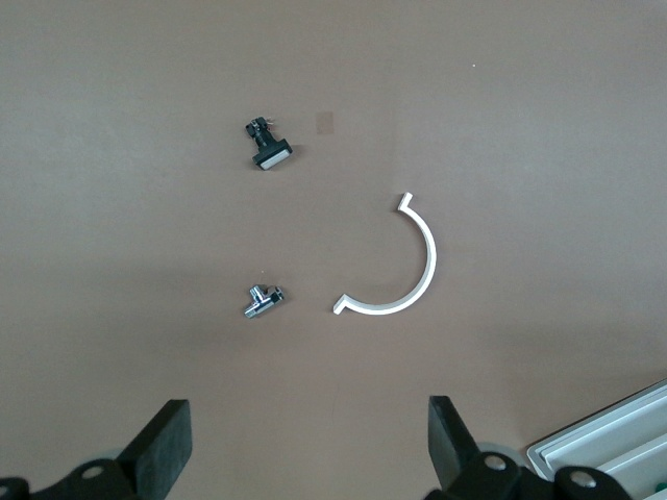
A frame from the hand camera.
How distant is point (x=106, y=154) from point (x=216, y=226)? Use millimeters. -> 180
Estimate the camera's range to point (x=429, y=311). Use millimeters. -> 581
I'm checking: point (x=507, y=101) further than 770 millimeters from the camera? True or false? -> False
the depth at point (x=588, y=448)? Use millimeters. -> 576
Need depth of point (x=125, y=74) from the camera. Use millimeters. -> 544
